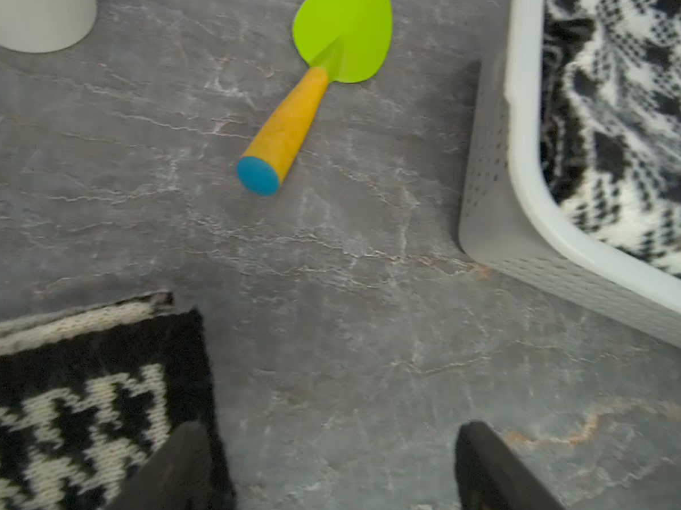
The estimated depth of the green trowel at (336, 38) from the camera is 27.6 centimeters.
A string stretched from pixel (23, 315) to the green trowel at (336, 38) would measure 25.1 centimeters.
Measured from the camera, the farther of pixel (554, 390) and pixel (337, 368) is pixel (554, 390).
